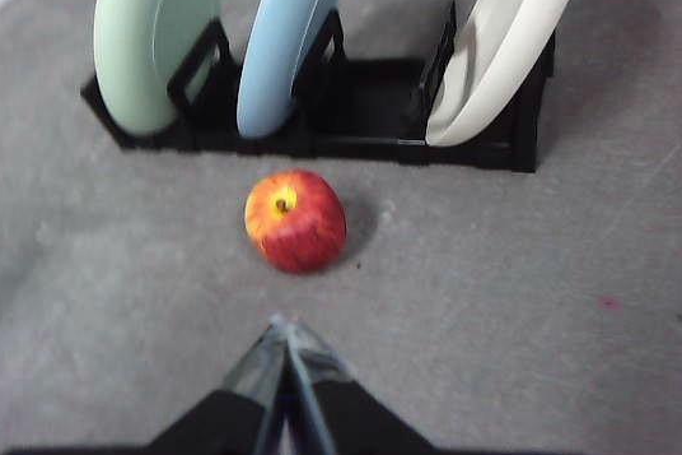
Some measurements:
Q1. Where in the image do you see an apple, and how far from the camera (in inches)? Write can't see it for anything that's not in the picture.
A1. (297,222), 15.2 in

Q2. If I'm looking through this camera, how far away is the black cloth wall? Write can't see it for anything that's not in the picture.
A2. can't see it

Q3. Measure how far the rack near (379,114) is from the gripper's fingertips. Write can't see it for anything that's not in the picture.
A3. Roughly 15.7 in.

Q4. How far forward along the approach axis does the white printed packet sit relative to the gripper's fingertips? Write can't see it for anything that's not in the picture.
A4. can't see it

